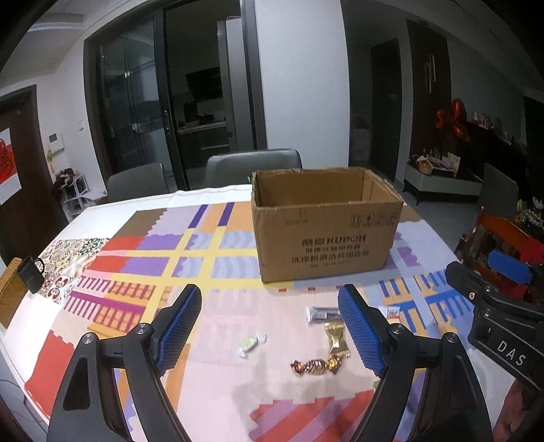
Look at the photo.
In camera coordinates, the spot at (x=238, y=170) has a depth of 29.9 in.
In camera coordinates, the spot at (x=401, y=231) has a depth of 17.5 in.
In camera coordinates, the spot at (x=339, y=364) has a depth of 8.8 in.
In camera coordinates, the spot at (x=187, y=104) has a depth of 119.5 in.
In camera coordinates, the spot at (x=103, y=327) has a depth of 10.6 in.
